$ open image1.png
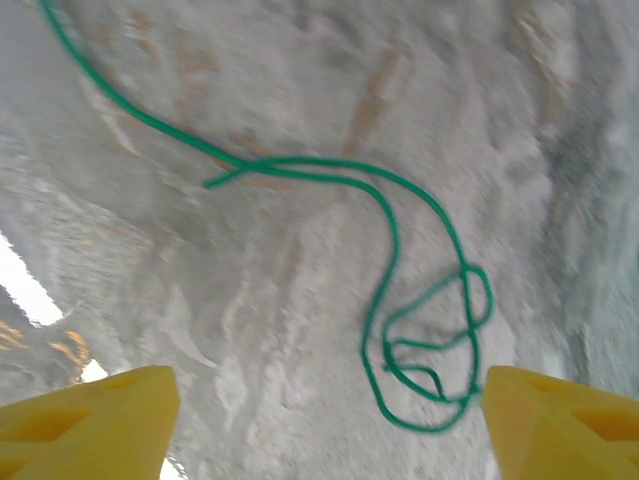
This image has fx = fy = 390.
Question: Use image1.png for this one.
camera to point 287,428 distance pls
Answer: 17.1 centimetres

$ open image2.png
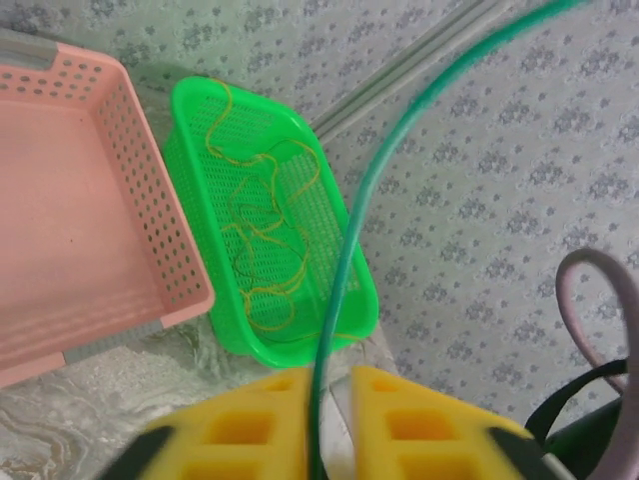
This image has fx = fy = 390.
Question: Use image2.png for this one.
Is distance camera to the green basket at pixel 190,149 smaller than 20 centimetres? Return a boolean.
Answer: false

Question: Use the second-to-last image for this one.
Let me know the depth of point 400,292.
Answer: 17.6 centimetres

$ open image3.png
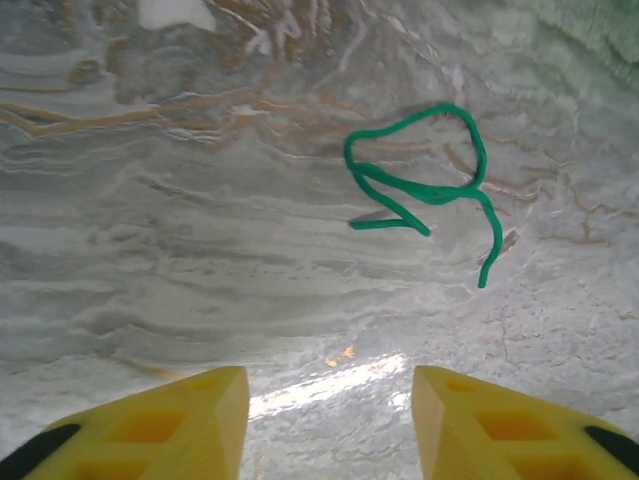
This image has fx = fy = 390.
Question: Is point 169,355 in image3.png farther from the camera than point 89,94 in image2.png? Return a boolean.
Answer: false

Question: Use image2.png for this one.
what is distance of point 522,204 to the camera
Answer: 65.4 centimetres

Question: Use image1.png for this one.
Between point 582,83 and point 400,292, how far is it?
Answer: 13.3 centimetres

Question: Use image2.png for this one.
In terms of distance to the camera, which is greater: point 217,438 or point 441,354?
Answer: point 441,354

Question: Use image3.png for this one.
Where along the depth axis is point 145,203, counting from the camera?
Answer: 11.7 centimetres

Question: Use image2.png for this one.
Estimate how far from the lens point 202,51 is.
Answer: 55.2 centimetres

